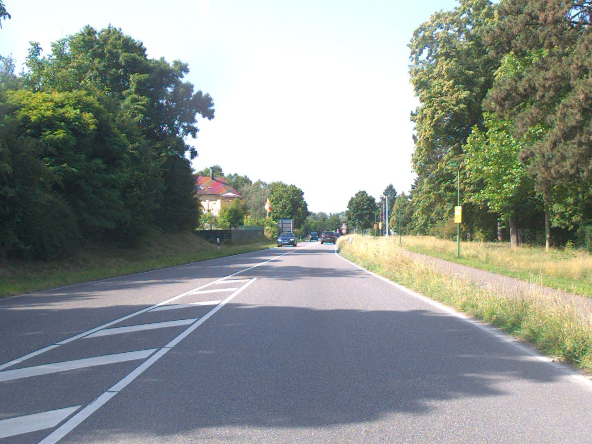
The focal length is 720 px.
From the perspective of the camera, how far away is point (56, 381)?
746cm

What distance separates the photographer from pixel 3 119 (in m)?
25.3

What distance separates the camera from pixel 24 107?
2984 centimetres

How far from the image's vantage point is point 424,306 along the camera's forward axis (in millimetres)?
14888

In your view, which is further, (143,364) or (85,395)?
(143,364)

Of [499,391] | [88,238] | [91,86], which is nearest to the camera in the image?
[499,391]

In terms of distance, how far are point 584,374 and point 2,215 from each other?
21720mm

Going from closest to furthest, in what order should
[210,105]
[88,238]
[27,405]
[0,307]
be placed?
[27,405] → [0,307] → [88,238] → [210,105]

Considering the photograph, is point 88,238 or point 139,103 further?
point 139,103

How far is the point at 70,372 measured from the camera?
774 cm

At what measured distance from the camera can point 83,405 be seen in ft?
21.1

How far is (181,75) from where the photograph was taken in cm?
4790

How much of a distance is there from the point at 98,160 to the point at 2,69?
6986 millimetres

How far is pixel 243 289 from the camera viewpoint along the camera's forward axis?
18200mm

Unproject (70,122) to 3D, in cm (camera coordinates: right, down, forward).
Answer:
(-923, -388, 3004)

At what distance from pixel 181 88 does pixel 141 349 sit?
38952 millimetres

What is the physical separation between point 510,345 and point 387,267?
12.9m

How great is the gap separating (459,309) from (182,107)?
35.1m

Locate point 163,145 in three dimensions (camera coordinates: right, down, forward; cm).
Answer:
(-817, -450, 4484)

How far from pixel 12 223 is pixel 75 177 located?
5.25 metres

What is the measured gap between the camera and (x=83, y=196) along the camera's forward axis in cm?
3130

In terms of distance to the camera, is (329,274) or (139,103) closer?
(329,274)

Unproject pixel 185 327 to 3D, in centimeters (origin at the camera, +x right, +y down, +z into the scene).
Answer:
(-173, 159, 1143)
